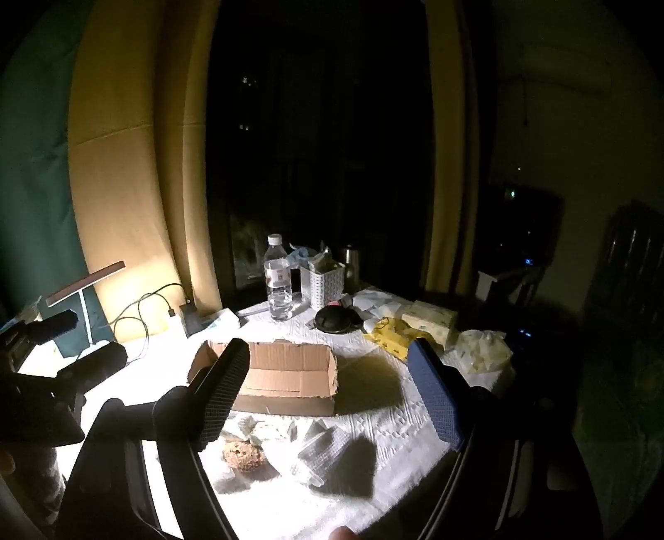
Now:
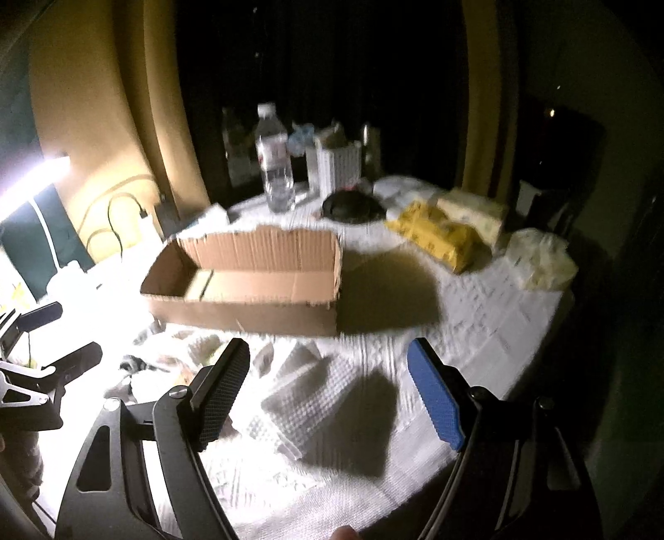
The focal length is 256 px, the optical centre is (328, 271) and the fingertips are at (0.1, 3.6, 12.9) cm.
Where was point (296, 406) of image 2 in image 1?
[317, 456]
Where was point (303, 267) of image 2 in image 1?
[305, 368]
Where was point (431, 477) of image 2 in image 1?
[403, 495]
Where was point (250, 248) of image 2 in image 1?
[267, 354]
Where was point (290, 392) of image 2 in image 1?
[313, 448]
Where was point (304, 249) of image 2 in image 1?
[307, 357]
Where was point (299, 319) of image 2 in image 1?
[309, 405]
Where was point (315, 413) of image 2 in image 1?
[328, 459]
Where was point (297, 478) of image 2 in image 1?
[317, 501]
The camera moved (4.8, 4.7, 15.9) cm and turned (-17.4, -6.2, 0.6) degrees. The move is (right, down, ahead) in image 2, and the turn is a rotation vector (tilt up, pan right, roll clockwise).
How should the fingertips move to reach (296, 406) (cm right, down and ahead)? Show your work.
Match in image 1: (317, 456)
Lens distortion: large, but it has little effect on this depth
Without the rotation = (317, 456) rotated by (17.4, 6.2, -0.6) degrees = (346, 357)
Shift in x = 346 - 296 = 50 px
Pixels from centre = 346 - 328 = 18 px
Depth = (focal length * move right - pixels from centre * move ahead) / shift = (256 * 4.8 - 18 * 15.9) / 50 = (1228.8 - 286.2) / 50 = 942.6 / 50 = 18.9 cm
Right of the camera ~ -2.6 cm
Down from the camera ~ 11.1 cm
From the fingertips = (right, down, depth) - fingertips = (-2.6, 11.1, 18.9) - (0.1, 3.6, 12.9) = (-2.7, 7.5, 6.0) cm
If I closed now, would that point be between the fingertips? no
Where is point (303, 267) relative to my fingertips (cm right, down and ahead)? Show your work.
Match in image 1: (305, 368)
Lens distortion: small
Without the rotation = (305, 368) rotated by (17.4, 6.2, -0.6) degrees = (334, 286)
Shift in x = 334 - 303 = 31 px
Pixels from centre = 334 - 328 = 6 px
Depth = (focal length * move right - pixels from centre * move ahead) / shift = (256 * 4.8 - 6 * 15.9) / 31 = (1228.8 - 95.4) / 31 = 1133.4 / 31 = 36.6 cm
Right of the camera = (x - centre x) * depth / focal length = (303 - 328) * 36.6 / 256 = -3.6 cm
Down from the camera = (y - centre y) * depth / focal length = (267 - 271) * 36.6 / 256 = -0.6 cm
From the fingertips = (right, down, depth) - fingertips = (-3.6, -0.6, 36.6) - (0.1, 3.6, 12.9) = (-3.7, -4.2, 23.7) cm
If I closed now, would that point be between the fingertips? no
